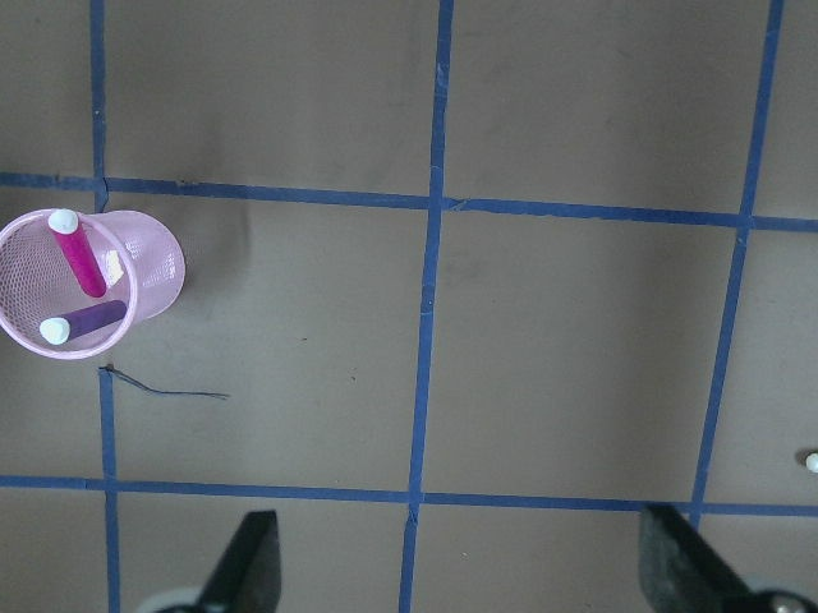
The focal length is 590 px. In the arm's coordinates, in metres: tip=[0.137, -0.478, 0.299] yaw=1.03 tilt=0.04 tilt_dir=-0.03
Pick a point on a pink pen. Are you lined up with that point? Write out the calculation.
Pink pen: at (64, 222)
Where the gripper would land: (419, 328)
Offset right in the image: about -0.196 m
Offset up in the image: about 0.086 m
Image right, in the arm's axes = (cos(yaw), sin(yaw)) = (cos(1.03), sin(1.03)) = (0.515, 0.857)
Image up, in the arm's axes = (-sin(yaw), cos(yaw)) = (-0.857, 0.515)
Move = offset right * image right + offset up * image up = -0.196 * (0.515, 0.857) + 0.086 * (-0.857, 0.515) = (-0.175, -0.124) m
New position = tip + move = (0.137, -0.478) + (-0.175, -0.124) = (-0.038, -0.602) m
Distance to move = sqrt((-0.175)^2 + (-0.124)^2) = 0.214 m
Lined up (within 0.02 m)? 0.214 >= 0.02, so no
